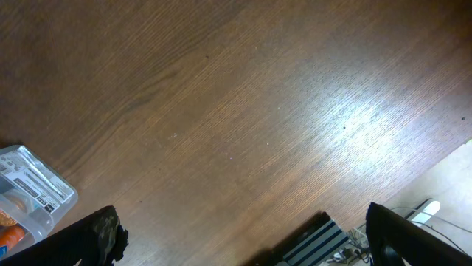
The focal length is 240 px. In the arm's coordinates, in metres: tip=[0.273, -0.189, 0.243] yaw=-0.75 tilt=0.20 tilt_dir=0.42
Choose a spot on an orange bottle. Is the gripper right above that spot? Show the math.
Orange bottle: pixel (12, 236)
Spot straight below the gripper: (220, 113)
Offset right in the image ≈ -0.313 m
Offset up in the image ≈ -0.183 m
Image right, in the arm's axes = (cos(yaw), sin(yaw)) = (cos(-0.75), sin(-0.75)) = (0.732, -0.682)
Image up, in the arm's axes = (-sin(yaw), cos(yaw)) = (0.682, 0.732)
Move = offset right × image right + offset up × image up = -0.313 × (0.732, -0.682) + (-0.183) × (0.682, 0.732) = (-0.354, 0.080) m
New position = tip + move = (0.273, -0.189) + (-0.354, 0.080) = (-0.081, -0.109) m
Length of the move = √((-0.354)² + 0.080²) = 0.363 m
Lined up (within 0.02 m)? 0.363 ≥ 0.02, so no
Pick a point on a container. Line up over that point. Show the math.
Container: pixel (38, 196)
Spot straight below the gripper: (220, 113)
Offset right in the image ≈ -0.224 m
Offset up in the image ≈ -0.091 m
Image right, in the arm's axes = (cos(yaw), sin(yaw)) = (cos(-0.75), sin(-0.75)) = (0.732, -0.682)
Image up, in the arm's axes = (-sin(yaw), cos(yaw)) = (0.682, 0.732)
Move = offset right × image right + offset up × image up = -0.224 × (0.732, -0.682) + (-0.091) × (0.682, 0.732) = (-0.226, 0.086) m
New position = tip + move = (0.273, -0.189) + (-0.226, 0.086) = (0.047, -0.103) m
Length of the move = √((-0.226)² + 0.086²) = 0.242 m
Lined up before moving (within 0.02 m)? 0.242 ≥ 0.02, so no
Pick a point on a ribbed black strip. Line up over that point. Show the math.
Ribbed black strip: pixel (332, 224)
Spot straight below the gripper: (220, 113)
Offset right in the image ≈ 0.182 m
Offset up in the image ≈ -0.184 m
Image right, in the arm's axes = (cos(yaw), sin(yaw)) = (cos(-0.75), sin(-0.75)) = (0.732, -0.682)
Image up, in the arm's axes = (-sin(yaw), cos(yaw)) = (0.682, 0.732)
Move = offset right × image right + offset up × image up = 0.182 × (0.732, -0.682) + (-0.184) × (0.682, 0.732) = (0.008, -0.259) m
New position = tip + move = (0.273, -0.189) + (0.008, -0.259) = (0.281, -0.448) m
Length of the move = √(0.008² + (-0.259)²) = 0.259 m
Lined up before moving (within 0.02 m)? 0.259 ≥ 0.02, so no
